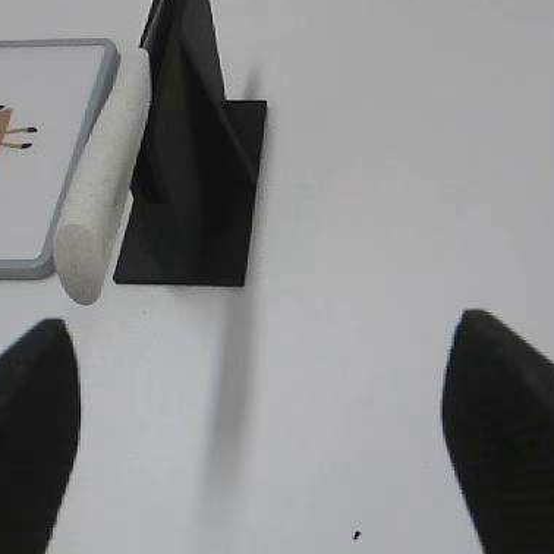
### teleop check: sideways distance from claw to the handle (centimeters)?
The left-right offset of the handle with respect to the end effector is 5.8 centimetres left.

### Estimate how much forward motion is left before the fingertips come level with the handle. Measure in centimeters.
Measured along the approach axis, the fingertips are short of the handle by 15.5 centimetres.

